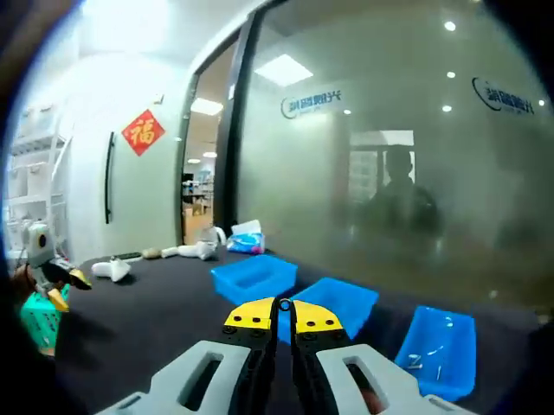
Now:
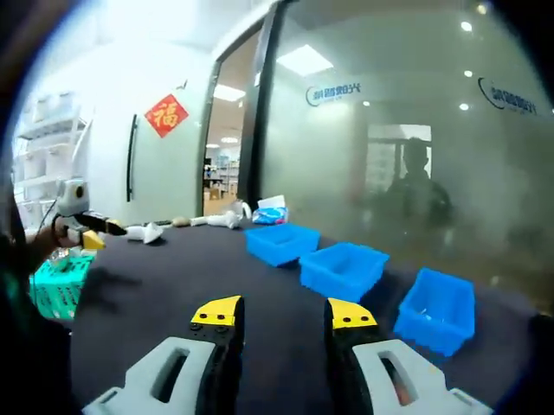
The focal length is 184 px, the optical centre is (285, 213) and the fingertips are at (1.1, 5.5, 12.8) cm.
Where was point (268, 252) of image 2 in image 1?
[238, 296]
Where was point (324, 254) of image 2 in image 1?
[306, 295]
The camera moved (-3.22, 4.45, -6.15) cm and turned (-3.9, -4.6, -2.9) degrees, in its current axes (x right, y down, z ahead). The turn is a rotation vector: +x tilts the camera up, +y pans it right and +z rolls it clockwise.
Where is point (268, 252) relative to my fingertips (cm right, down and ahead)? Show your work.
Match in image 1: (238, 296)
Lens distortion: too large to triangulate
Depth by eye ≈ 38.8 cm
Right of the camera ≈ -3.6 cm
Down from the camera ≈ 8.6 cm
Offset = (right, down, depth) - fingertips = (-3.6, 8.6, 38.8) - (1.1, 5.5, 12.8) = (-4.7, 3.1, 26.0) cm
Is that point where the fingertips would close? no
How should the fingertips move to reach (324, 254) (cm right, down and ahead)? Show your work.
Match in image 1: (306, 295)
Lens distortion: too large to triangulate
Depth by eye ≈ 35.9 cm
Right of the camera ≈ 7.8 cm
Down from the camera ≈ 8.4 cm
Offset = (right, down, depth) - fingertips = (7.8, 8.4, 35.9) - (1.1, 5.5, 12.8) = (6.7, 2.9, 23.1) cm
Is that point where the fingertips would close? no
